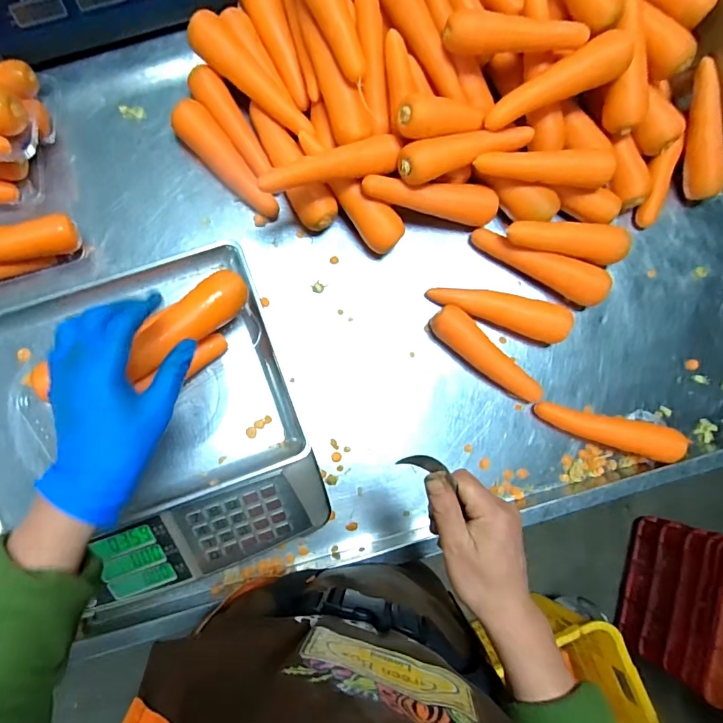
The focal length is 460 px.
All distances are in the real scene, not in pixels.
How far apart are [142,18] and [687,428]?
90.1cm

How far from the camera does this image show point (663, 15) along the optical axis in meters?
0.622

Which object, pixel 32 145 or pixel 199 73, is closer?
pixel 32 145

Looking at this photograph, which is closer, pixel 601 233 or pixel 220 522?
pixel 220 522

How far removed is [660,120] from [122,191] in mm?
699

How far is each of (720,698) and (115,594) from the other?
4.508 ft

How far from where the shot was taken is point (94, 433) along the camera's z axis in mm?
304

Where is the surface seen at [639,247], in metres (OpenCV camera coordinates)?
(0.385, -0.155, 0.703)

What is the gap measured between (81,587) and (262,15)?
698 millimetres

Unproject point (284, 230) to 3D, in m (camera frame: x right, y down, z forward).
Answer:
(-0.106, -0.172, 0.626)

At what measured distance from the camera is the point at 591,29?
2.028ft

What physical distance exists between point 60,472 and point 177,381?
10.3 centimetres

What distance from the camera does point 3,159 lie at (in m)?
0.512

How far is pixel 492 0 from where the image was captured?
0.634 metres

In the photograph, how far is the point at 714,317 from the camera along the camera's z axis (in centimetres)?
71.6

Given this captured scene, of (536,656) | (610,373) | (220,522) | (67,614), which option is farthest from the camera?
(610,373)

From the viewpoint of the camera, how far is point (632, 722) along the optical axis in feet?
3.808

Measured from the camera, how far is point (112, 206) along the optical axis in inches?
23.24

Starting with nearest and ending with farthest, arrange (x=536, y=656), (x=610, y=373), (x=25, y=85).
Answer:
(x=536, y=656) < (x=25, y=85) < (x=610, y=373)

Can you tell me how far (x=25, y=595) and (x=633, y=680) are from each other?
141.2cm

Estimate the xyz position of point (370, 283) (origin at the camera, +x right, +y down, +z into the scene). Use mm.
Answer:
(9, -103, 641)

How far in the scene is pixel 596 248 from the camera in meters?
0.659

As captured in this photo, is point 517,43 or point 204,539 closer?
point 204,539
